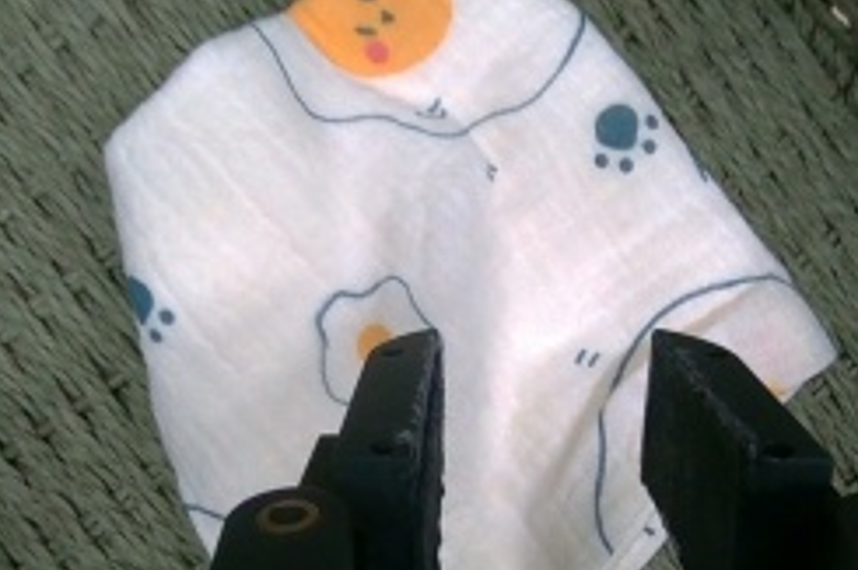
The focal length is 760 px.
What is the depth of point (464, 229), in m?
0.165
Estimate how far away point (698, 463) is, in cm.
8.7
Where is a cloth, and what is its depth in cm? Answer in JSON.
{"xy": [404, 166], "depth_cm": 16.3}
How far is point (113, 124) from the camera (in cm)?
18.6
